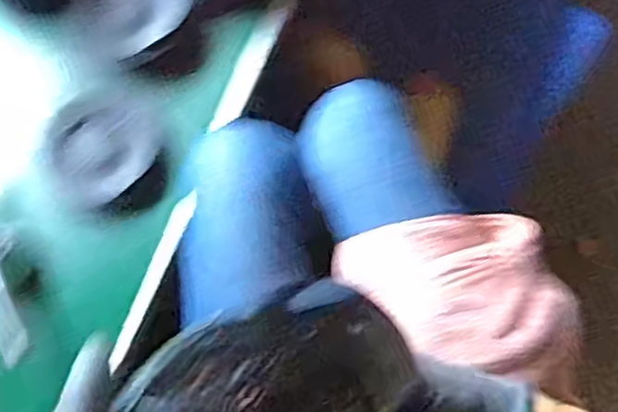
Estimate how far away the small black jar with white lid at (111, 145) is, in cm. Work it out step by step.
Edges: (39, 152), (167, 152)
Actual span ≈ 13.0 cm
Span in the image = 167 - 39 = 128 px
Focal length ≈ 660 px
Depth = focal length · actual span / span in the image = 660 · 13.0 / 128 = 67.0 cm
